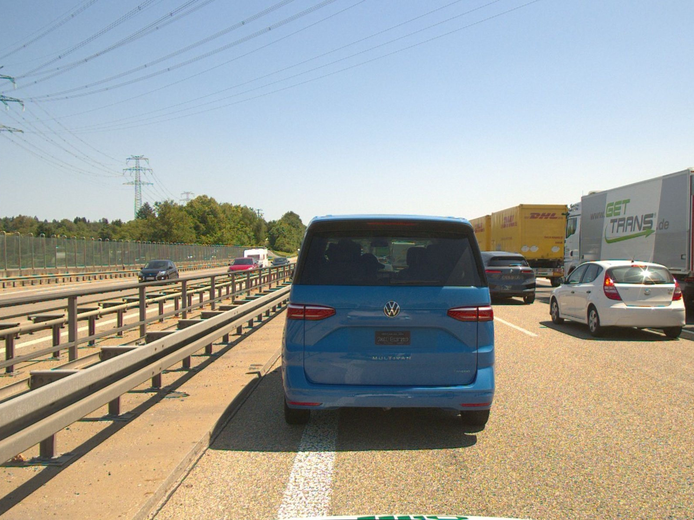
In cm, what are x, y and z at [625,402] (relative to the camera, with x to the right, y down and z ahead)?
(298, 145, 739)

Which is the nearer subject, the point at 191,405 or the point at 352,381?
the point at 352,381

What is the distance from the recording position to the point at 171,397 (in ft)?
23.4

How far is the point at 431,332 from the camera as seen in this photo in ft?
18.5

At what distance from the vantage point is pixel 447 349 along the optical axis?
5623 mm

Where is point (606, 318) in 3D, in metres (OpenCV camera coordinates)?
(5.00, 1.07, 13.31)

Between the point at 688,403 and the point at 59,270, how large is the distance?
55871 millimetres

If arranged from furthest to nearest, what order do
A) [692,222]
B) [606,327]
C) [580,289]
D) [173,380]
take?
[692,222] > [580,289] > [606,327] > [173,380]

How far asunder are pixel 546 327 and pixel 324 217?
1081 cm

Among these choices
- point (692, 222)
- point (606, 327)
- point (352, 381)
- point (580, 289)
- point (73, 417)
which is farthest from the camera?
point (692, 222)

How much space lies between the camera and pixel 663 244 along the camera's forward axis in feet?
60.7

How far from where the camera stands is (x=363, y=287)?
220 inches

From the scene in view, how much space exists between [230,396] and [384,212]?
2.64 metres

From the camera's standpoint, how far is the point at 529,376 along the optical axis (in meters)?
9.06

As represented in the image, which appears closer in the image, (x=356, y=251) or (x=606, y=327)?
(x=356, y=251)

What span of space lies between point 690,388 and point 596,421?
8.06 feet

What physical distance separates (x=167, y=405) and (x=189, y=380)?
4.72 ft

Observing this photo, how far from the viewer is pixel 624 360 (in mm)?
10566

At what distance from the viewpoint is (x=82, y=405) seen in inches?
178

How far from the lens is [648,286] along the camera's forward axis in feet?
43.2

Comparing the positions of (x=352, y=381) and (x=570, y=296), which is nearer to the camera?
(x=352, y=381)

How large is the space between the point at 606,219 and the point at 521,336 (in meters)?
10.6

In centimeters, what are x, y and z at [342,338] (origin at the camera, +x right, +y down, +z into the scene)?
(-4, 60, 566)
